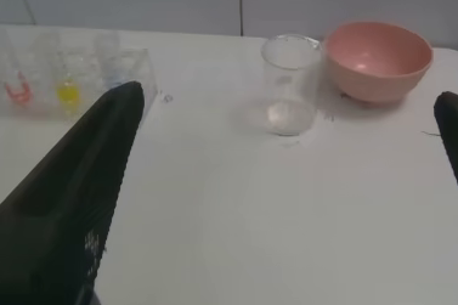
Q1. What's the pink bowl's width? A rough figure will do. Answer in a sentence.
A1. That'd be about 0.15 m.

